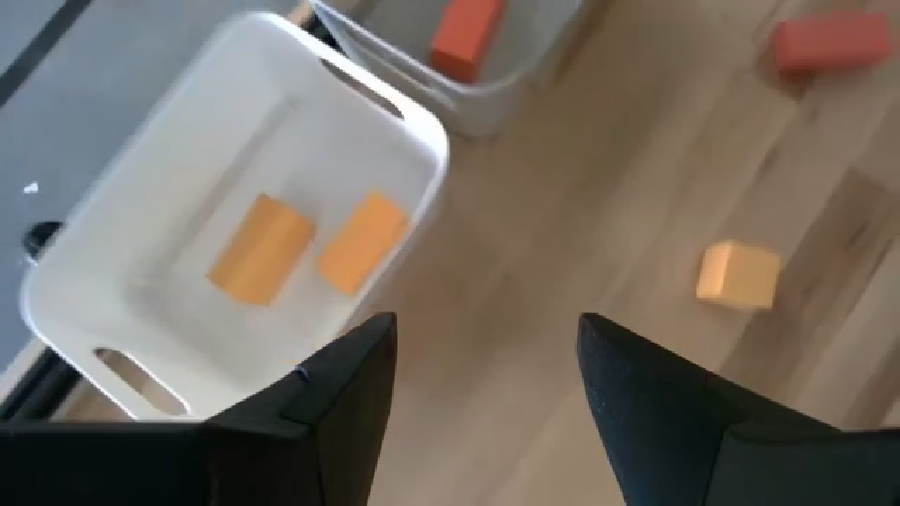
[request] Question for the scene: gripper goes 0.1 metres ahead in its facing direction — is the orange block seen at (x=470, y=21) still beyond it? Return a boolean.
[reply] true
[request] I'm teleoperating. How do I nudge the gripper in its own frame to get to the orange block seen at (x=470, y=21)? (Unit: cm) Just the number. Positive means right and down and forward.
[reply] [-0.1, -9.6, 20.8]
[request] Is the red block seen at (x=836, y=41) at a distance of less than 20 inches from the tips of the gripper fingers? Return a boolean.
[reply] true
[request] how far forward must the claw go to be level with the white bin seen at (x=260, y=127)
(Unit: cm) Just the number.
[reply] 20.6
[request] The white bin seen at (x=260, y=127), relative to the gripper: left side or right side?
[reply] left
